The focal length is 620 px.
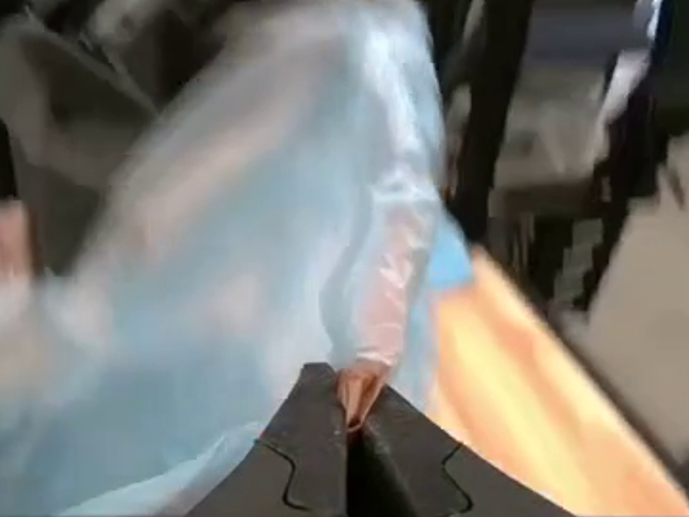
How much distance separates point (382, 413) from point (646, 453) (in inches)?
21.06

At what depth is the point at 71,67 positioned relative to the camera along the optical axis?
0.193 metres

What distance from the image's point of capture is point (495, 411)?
56.1 centimetres

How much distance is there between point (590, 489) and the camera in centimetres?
50.3

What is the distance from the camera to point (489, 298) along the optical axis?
686mm

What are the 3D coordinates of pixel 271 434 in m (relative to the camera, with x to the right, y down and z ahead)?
(-0.009, 0.022, 0.076)

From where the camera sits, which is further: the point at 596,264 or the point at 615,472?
the point at 596,264

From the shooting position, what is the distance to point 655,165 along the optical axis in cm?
80.4

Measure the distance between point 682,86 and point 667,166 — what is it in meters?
0.126

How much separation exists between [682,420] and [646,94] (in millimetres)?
1053

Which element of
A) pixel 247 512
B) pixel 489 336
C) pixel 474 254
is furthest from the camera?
pixel 474 254

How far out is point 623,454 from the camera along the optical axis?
0.532 m

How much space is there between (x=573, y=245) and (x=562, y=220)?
0.047m

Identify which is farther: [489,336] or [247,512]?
[489,336]

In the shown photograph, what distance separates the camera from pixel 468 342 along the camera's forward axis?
62.9cm

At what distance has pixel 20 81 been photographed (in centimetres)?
18.8

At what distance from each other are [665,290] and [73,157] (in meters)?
2.031

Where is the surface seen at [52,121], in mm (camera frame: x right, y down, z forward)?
(-91, -43, 187)

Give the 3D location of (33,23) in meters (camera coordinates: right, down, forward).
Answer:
(-0.102, -0.077, 0.197)

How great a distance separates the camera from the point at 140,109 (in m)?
0.201

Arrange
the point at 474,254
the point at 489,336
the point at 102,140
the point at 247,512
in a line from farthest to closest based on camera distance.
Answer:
the point at 474,254
the point at 489,336
the point at 102,140
the point at 247,512

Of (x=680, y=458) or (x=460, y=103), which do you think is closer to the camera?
(x=680, y=458)

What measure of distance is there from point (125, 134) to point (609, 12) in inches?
96.29
